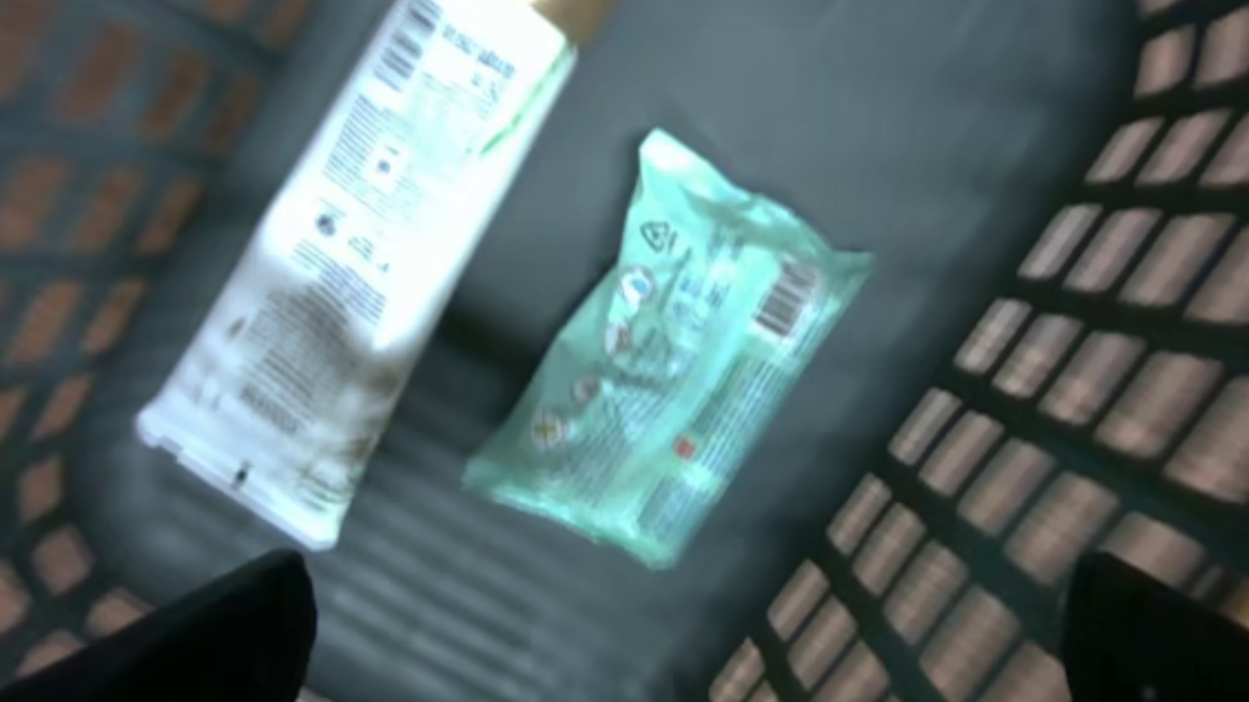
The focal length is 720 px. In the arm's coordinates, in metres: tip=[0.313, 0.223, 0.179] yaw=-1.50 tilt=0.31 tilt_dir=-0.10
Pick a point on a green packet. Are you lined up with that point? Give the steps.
Green packet: pixel (685, 346)
Where the gripper would land: (650, 373)
Gap right in the image ≈ 0.012 m
Gap up in the image ≈ 0.009 m
Image right, in the arm's axes = (cos(yaw), sin(yaw)) = (cos(-1.50), sin(-1.50)) = (0.071, -0.997)
Image up, in the arm's axes = (-sin(yaw), cos(yaw)) = (0.997, 0.071)
Move = gap right * image right + gap up * image up = 0.012 * (0.071, -0.997) + 0.009 * (0.997, 0.071) = (0.010, -0.011) m
Goal = tip + move = (0.313, 0.223) + (0.010, -0.011) = (0.323, 0.212) m
Length of the move = sqrt(0.010^2 + (-0.011)^2) = 0.015 m
Lined up (within 0.02 m)? 0.015 < 0.02, so yes
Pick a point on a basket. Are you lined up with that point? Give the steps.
Basket: pixel (1132, 386)
Where the gripper would land: (650, 373)
Gap right in the image ≈ 0.116 m
Gap up in the image ≈ 0.011 m
Image right, in the arm's axes = (cos(yaw), sin(yaw)) = (cos(-1.50), sin(-1.50)) = (0.071, -0.997)
Image up, in the arm's axes = (-sin(yaw), cos(yaw)) = (0.997, 0.071)
Move = gap right * image right + gap up * image up = 0.116 * (0.071, -0.997) + 0.011 * (0.997, 0.071) = (0.019, -0.115) m
Goal = tip + move = (0.313, 0.223) + (0.019, -0.115) = (0.332, 0.108) m
Length of the move = sqrt(0.019^2 + (-0.115)^2) = 0.117 m
Lined up (within 0.02 m)? 0.117 >= 0.02, so no
